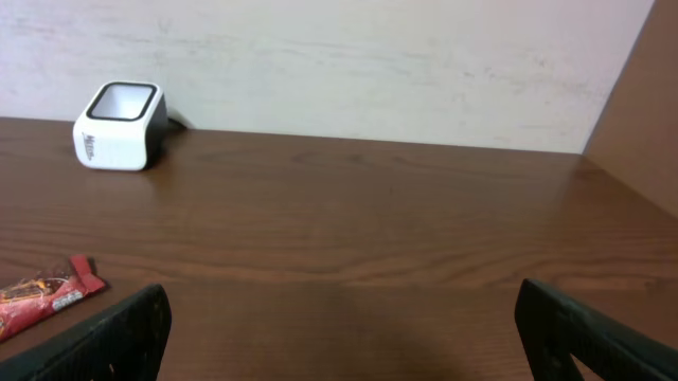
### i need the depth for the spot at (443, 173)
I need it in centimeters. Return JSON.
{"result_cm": 55.1}

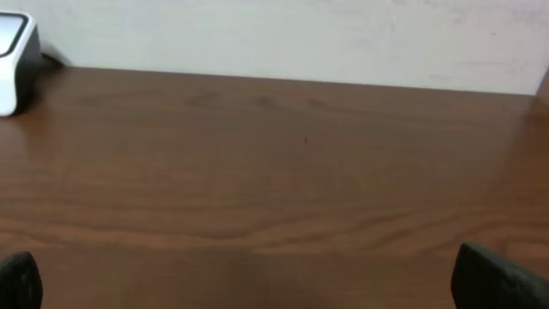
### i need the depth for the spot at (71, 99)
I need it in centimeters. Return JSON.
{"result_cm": 49.3}

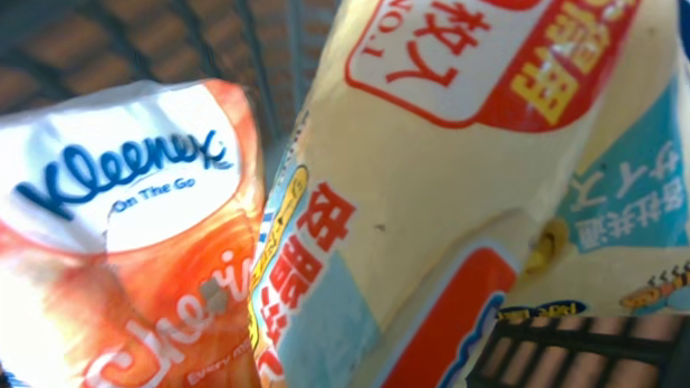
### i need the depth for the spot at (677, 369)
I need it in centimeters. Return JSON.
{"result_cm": 12.3}

